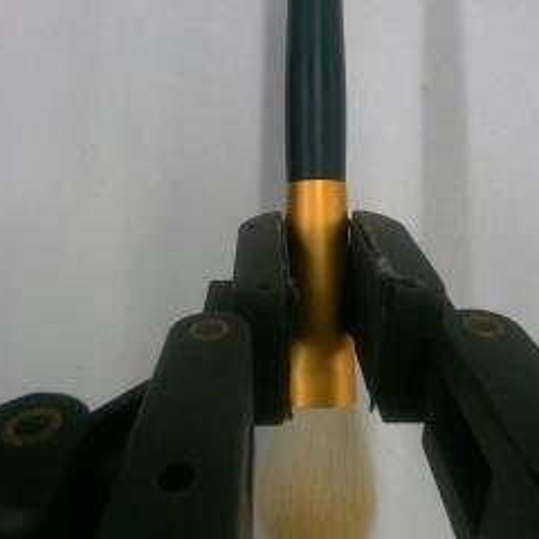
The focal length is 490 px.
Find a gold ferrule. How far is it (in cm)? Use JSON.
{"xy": [320, 346], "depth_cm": 9.5}
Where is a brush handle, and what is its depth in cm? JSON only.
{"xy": [324, 142], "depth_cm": 9.5}
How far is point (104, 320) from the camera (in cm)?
17.1
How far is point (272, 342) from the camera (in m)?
0.077
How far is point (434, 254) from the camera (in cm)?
15.7
